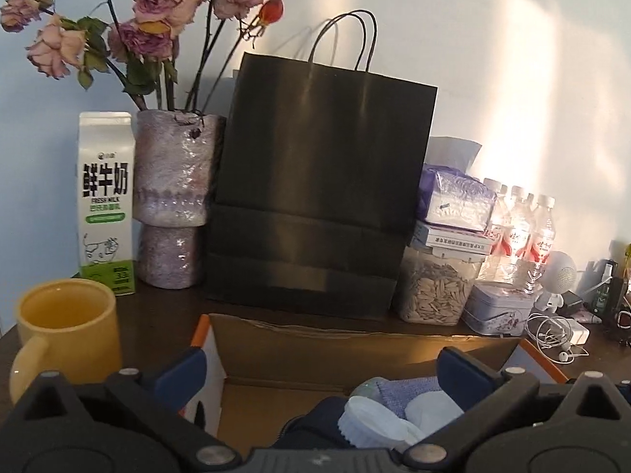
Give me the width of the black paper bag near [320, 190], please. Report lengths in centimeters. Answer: 25.8 centimeters.
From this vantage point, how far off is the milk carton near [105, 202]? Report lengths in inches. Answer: 14.7 inches.
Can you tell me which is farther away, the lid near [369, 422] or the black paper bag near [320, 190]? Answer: The black paper bag.
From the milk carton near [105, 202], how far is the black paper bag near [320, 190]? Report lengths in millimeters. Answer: 269 millimeters.
